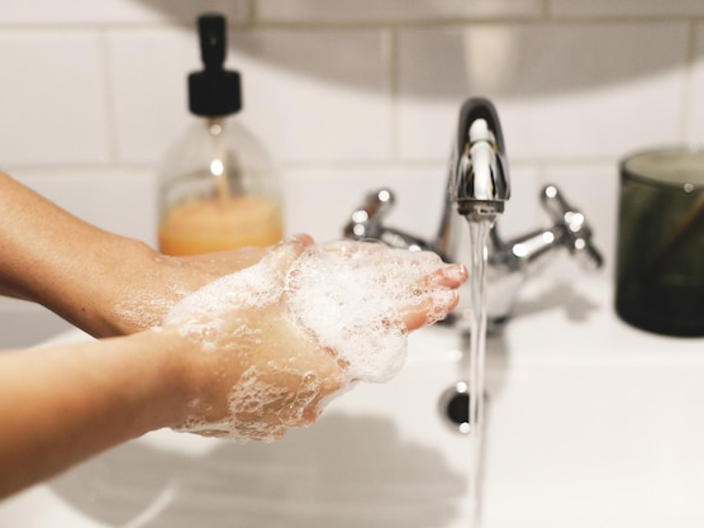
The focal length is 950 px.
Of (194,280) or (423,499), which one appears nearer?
(194,280)

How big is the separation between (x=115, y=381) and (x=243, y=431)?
11 cm

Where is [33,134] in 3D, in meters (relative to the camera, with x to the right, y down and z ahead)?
(-0.24, -0.10, 0.70)

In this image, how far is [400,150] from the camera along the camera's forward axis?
0.70 meters

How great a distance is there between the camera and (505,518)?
0.62 meters

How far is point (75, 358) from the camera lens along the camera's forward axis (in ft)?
1.19

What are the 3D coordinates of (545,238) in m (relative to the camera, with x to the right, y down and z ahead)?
(0.13, -0.02, 0.64)

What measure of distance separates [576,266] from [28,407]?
0.49m

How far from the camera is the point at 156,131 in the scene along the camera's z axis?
0.70 metres

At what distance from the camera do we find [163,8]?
0.67m

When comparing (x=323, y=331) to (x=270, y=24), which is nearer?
(x=323, y=331)

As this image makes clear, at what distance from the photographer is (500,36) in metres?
0.67

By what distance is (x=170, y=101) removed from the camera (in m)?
0.69

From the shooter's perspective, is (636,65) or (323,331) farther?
(636,65)

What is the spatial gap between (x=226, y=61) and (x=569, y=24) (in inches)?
9.5

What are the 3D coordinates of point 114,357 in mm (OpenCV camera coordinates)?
(-94, 37, 374)

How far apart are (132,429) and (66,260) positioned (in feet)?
0.51

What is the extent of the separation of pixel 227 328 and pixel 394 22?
314 mm

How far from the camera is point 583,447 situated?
637mm

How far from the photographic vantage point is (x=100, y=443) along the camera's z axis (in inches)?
14.5

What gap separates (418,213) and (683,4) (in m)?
0.23
